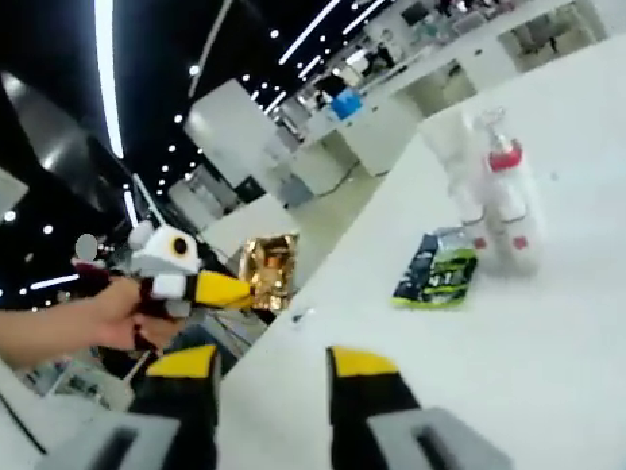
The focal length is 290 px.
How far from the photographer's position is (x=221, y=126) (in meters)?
3.40

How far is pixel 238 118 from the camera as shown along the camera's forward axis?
342.9cm

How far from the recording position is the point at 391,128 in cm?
254.2

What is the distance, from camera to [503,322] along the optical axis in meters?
0.23

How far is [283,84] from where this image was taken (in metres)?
4.61

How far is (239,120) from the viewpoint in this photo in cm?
343.9

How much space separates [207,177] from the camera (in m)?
3.64
